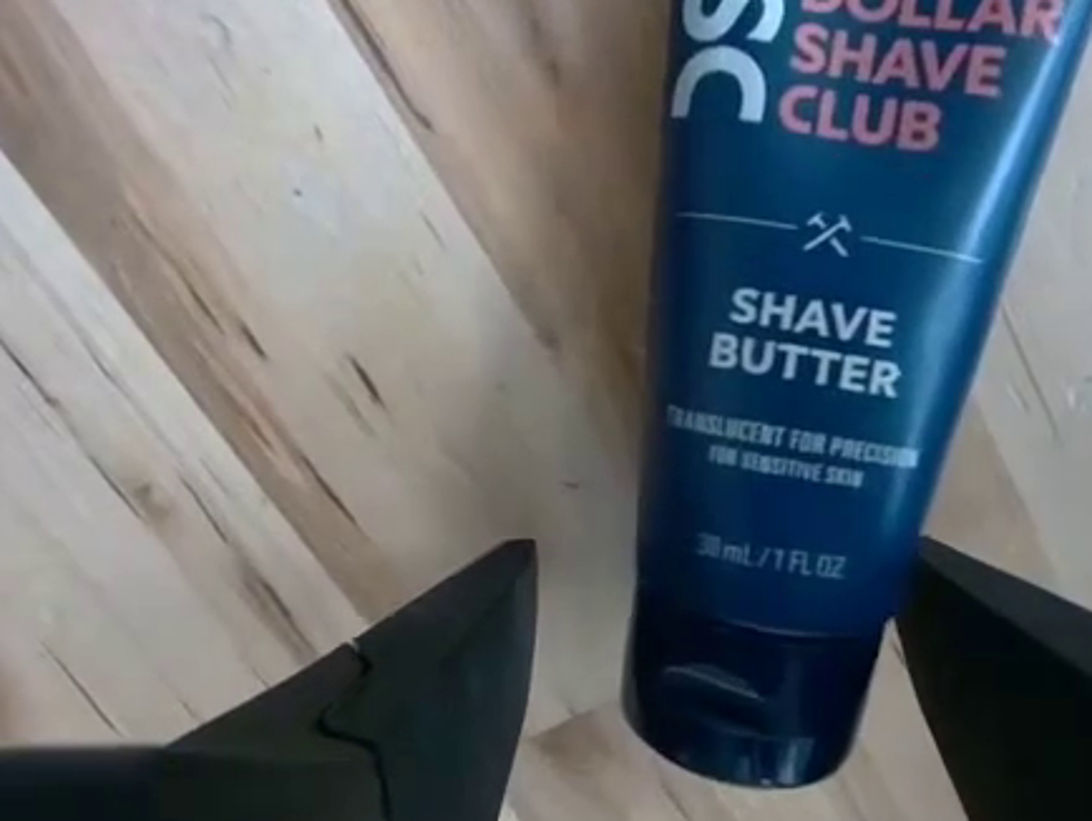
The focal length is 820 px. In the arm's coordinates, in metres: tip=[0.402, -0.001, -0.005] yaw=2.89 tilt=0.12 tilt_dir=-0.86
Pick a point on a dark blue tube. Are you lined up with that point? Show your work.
Dark blue tube: at (869, 86)
Going straight down, the gripper lands at: (732, 564)
Offset right in the image ≈ 0.010 m
Offset up in the image ≈ 0.057 m
Image right, in the arm's axes = (cos(yaw), sin(yaw)) = (cos(2.89), sin(2.89)) = (-0.969, 0.249)
Image up, in the arm's axes = (-sin(yaw), cos(yaw)) = (-0.249, -0.969)
Move = offset right × image right + offset up × image up = 0.010 × (-0.969, 0.249) + 0.057 × (-0.249, -0.969) = (-0.024, -0.053) m
New position = tip + move = (0.402, -0.001) + (-0.024, -0.053) = (0.378, -0.054) m
Length of the move = √((-0.024)² + (-0.053)²) = 0.058 m
Lined up (within 0.02 m)? 0.058 ≥ 0.02, so no
